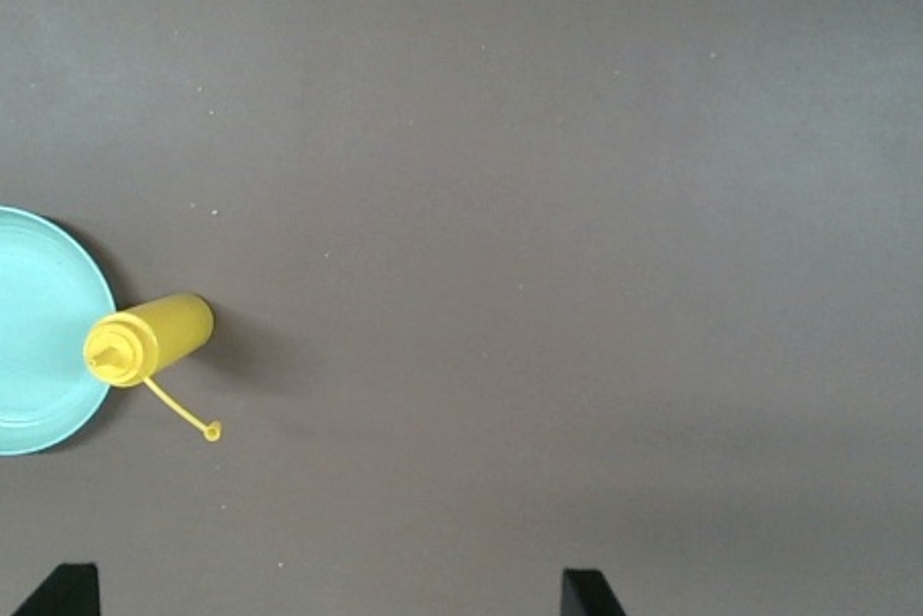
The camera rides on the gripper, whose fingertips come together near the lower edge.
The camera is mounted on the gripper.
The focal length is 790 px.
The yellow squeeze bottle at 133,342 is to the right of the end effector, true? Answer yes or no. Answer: No.
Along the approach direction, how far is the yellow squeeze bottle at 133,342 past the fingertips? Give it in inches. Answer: 12.6in.
